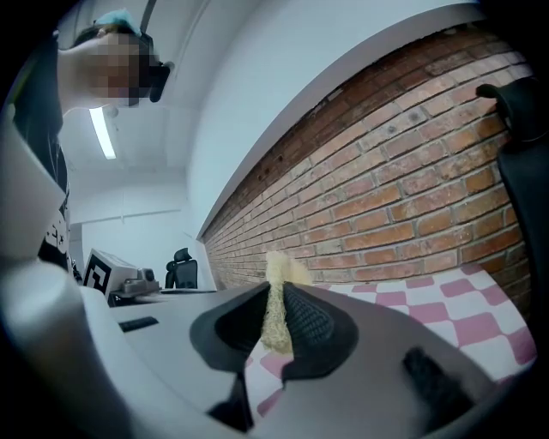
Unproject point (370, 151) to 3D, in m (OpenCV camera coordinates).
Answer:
(0.296, -0.219, 0.326)

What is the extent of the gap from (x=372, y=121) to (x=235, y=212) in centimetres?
104.7

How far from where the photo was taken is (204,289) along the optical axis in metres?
2.180

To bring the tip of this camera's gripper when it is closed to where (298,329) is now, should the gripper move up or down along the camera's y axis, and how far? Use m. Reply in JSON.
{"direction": "down", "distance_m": 0.028}

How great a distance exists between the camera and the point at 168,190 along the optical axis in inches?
90.56

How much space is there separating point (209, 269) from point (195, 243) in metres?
0.599

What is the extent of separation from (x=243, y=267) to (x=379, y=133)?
123.3 cm

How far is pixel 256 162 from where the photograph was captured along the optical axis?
26.83 inches

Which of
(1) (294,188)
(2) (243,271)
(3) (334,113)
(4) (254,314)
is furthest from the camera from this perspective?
(2) (243,271)

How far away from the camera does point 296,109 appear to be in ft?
1.288

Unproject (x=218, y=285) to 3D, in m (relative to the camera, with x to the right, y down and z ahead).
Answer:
(-1.039, 1.164, 2.083)

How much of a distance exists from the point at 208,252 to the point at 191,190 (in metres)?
1.178

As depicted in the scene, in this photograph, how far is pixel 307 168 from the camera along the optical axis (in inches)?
20.11

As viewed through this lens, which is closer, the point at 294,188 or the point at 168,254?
the point at 294,188

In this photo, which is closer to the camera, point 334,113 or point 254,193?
point 334,113

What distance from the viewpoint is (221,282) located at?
1819 mm

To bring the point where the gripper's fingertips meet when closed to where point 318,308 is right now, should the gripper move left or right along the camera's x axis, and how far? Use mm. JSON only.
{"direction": "right", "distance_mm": 32}

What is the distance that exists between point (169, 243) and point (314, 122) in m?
2.939

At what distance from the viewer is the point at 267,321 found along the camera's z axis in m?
0.092

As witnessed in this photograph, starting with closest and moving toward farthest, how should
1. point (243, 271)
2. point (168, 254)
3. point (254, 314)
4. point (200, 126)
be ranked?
point (254, 314) → point (243, 271) → point (200, 126) → point (168, 254)

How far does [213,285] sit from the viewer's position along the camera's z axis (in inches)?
90.37

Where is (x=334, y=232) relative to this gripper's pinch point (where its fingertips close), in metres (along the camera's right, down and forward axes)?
(0.225, -0.007, 0.354)

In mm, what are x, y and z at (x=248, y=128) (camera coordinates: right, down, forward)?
(-136, -455, 550)

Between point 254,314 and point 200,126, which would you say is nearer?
point 254,314

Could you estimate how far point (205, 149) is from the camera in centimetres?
117.4

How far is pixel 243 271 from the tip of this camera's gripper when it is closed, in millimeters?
1132

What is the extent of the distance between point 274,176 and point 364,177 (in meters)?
0.429
